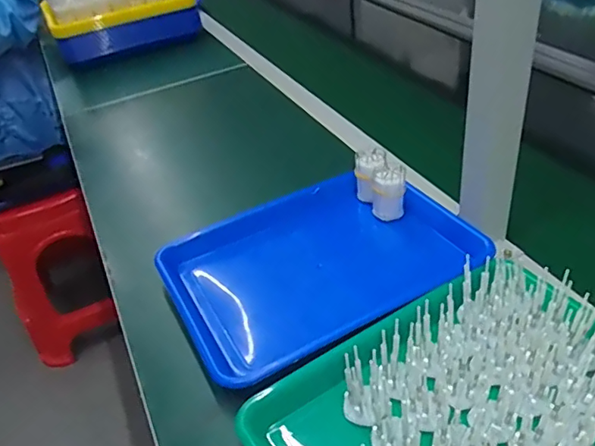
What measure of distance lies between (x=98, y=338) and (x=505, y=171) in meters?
1.370

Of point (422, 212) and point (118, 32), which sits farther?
point (118, 32)

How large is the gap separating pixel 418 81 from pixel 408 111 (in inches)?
5.90

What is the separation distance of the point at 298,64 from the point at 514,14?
1.720m

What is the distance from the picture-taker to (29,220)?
1.384 meters

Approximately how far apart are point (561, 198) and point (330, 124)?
0.776 meters

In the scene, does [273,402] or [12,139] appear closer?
[273,402]

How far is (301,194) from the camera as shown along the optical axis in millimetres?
710

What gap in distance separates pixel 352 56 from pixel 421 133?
1.404 ft

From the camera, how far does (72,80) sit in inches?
52.15

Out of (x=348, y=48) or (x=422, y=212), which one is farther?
(x=348, y=48)

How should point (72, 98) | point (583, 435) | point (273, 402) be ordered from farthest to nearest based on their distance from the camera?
point (72, 98)
point (273, 402)
point (583, 435)

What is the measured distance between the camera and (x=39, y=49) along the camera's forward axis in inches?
61.87

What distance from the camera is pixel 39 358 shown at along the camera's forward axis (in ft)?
5.188

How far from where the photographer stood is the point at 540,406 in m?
0.420

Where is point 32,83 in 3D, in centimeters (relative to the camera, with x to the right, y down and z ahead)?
(-76.2, -40.0, 162.2)

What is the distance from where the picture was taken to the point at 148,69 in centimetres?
137.8

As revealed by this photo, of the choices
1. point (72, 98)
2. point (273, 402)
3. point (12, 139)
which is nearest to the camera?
point (273, 402)

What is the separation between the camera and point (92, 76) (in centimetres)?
133.4

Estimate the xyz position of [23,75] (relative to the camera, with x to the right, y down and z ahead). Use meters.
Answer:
(-0.775, -0.414, 1.594)

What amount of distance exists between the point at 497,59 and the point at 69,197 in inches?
46.15

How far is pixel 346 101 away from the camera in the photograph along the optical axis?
2207 mm

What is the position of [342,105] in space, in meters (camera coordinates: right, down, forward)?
(0.186, -0.478, 2.222)
